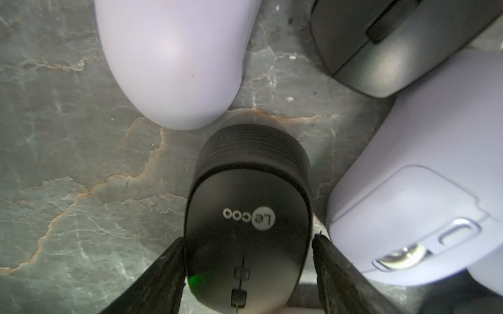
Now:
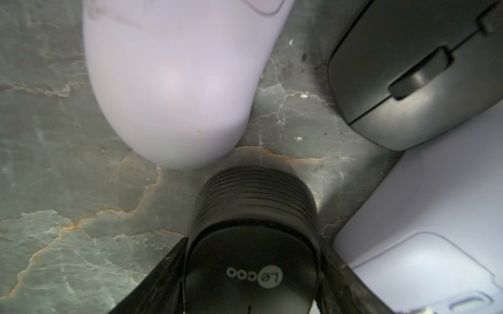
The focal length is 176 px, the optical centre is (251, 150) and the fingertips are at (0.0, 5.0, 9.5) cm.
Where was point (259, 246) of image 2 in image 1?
[253, 186]
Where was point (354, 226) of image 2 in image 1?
[347, 181]
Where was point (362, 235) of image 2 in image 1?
[353, 184]
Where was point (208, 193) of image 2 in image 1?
[206, 149]
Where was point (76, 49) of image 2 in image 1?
[89, 27]
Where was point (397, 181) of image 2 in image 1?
[386, 131]
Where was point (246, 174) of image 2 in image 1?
[240, 129]
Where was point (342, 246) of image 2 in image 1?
[335, 201]
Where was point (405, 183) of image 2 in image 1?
[393, 130]
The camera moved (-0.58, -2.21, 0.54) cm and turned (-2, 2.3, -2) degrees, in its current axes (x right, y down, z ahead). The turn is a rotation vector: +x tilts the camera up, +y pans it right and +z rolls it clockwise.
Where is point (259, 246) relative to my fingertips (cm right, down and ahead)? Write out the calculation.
Same point in image 1: (253, 186)
Lens distortion: small
With the camera's turn undone = (253, 186) rotated by (2, -2.3, 2) degrees = (245, 180)
Parallax in y = 180 - 246 = -66 px
Pixels from centre = 180 - 150 = 30 px
Depth = (focal length * move down - pixels from centre * move ahead) / parallax = (176 * (-2.21) - 30 * 0.54) / (-66) = (-388.96 - 16.2) / (-66) = -405.16 / (-66) = 6.1 cm
Right of the camera ~ 0.3 cm
Down from the camera ~ 3.1 cm
From the fingertips = (right, down, depth) - fingertips = (0.3, 3.1, 6.1) - (0.0, 5.0, 9.5) = (0.3, -1.9, -3.4) cm
Would the fingertips close on that exact spot? no
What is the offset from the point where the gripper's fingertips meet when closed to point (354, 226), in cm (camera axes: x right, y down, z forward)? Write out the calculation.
Same point in image 1: (347, 181)
Lens distortion: small
With the camera's turn undone = (347, 181) rotated by (2, -2.3, 2) degrees = (337, 177)
Parallax in y = 177 - 226 = -49 px
Pixels from centre = 177 - 150 = 27 px
Depth = (focal length * move down - pixels from centre * move ahead) / parallax = (176 * (-2.21) - 27 * 0.54) / (-49) = (-388.96 - 14.58) / (-49) = -403.54 / (-49) = 8.2 cm
Right of the camera ~ 4.9 cm
Down from the camera ~ 3.3 cm
From the fingertips = (right, down, depth) - fingertips = (4.9, 3.3, 8.2) - (0.0, 5.0, 9.5) = (4.9, -1.7, -1.3) cm
Would the fingertips close on that exact spot? no
